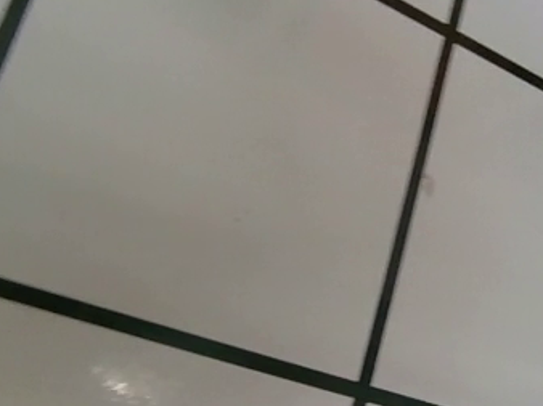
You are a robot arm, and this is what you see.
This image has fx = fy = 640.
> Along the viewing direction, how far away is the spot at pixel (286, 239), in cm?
15
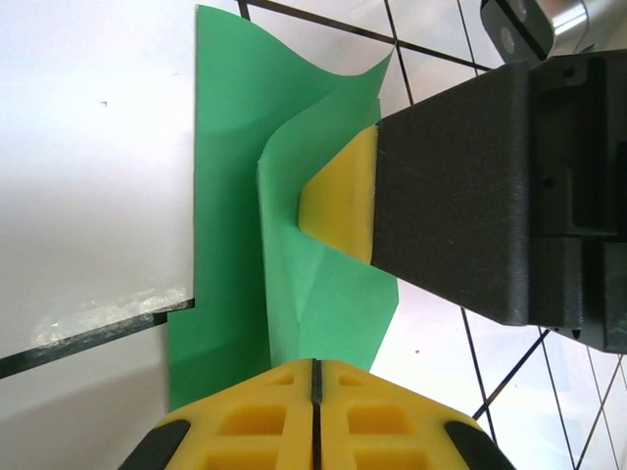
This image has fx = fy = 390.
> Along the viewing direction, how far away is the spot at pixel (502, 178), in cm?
8
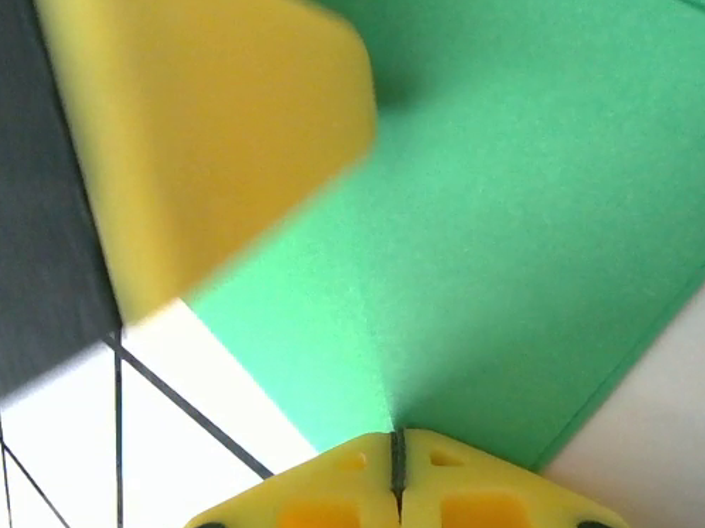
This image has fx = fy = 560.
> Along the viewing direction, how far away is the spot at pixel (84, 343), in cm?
5
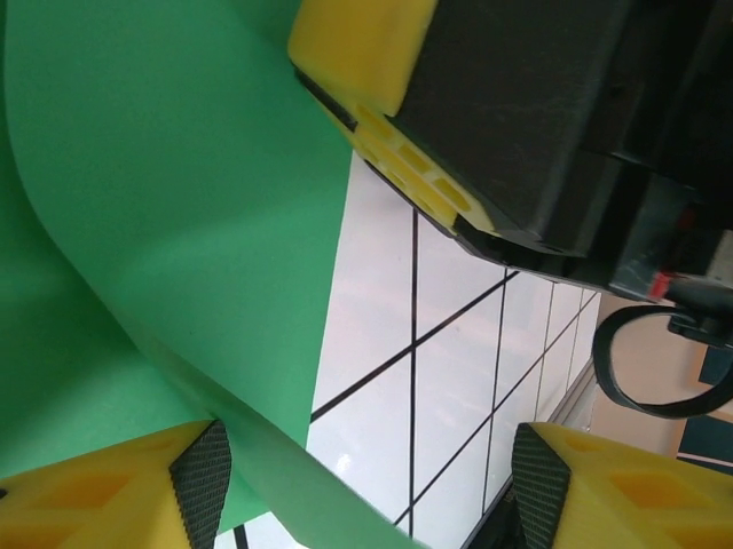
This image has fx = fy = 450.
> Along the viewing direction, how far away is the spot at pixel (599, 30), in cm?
8
